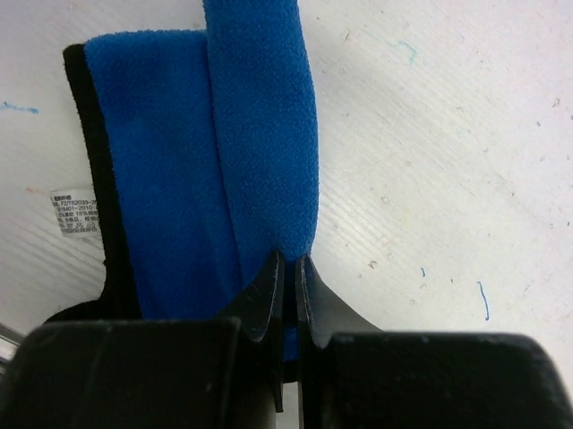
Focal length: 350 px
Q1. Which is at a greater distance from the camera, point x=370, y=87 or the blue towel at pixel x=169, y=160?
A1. Point x=370, y=87

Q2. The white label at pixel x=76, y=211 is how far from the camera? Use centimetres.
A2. 15.9 centimetres

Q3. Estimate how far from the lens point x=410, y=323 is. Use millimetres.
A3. 196 millimetres

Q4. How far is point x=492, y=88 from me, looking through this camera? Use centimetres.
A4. 21.0 centimetres

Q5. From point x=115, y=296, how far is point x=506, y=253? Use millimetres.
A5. 217 millimetres

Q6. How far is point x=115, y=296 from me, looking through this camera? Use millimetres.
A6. 161 millimetres

